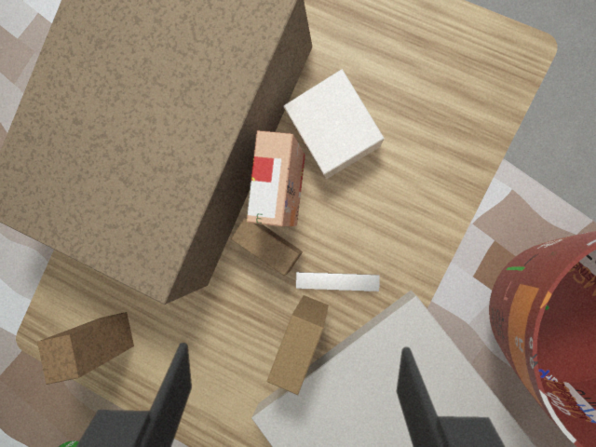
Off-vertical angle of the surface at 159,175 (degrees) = 90
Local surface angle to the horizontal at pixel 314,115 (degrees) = 0
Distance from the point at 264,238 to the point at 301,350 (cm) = 8.9
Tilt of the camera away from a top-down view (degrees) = 7
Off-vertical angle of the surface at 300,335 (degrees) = 90
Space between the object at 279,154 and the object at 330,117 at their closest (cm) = 0.5
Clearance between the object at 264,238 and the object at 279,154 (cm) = 0.4
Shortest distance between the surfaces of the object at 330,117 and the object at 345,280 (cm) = 7.7
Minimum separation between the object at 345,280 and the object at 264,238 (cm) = 0.5
